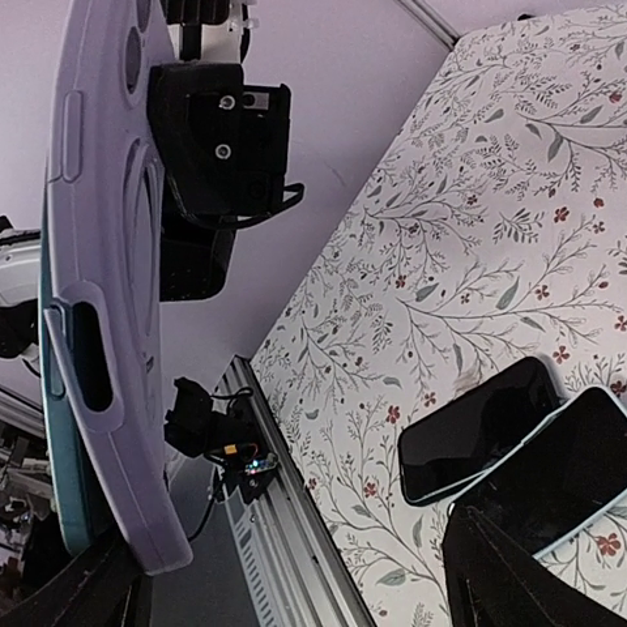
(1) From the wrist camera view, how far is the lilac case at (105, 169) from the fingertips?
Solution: 89 mm
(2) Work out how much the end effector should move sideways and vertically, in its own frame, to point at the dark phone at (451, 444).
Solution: right: 127 mm; down: 151 mm
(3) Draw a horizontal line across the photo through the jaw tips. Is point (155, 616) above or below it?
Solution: below
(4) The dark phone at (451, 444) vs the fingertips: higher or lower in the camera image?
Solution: higher
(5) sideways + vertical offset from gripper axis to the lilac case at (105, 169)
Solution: left: 36 mm; up: 79 mm
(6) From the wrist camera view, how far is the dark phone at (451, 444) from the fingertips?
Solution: 276 mm
